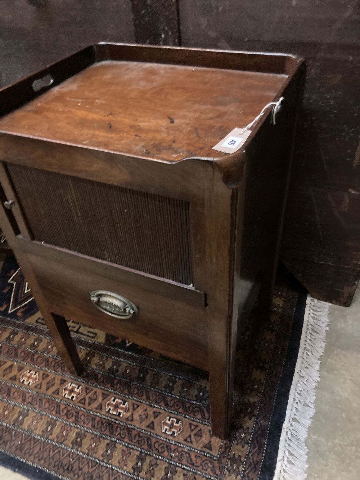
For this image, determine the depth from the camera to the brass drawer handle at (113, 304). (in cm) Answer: 121.5
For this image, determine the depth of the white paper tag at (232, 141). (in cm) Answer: 98.1
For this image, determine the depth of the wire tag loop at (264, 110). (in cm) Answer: 102.1
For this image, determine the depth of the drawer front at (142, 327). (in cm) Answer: 123.5
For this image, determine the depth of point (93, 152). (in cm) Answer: 98.6
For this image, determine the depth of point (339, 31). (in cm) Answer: 127.8
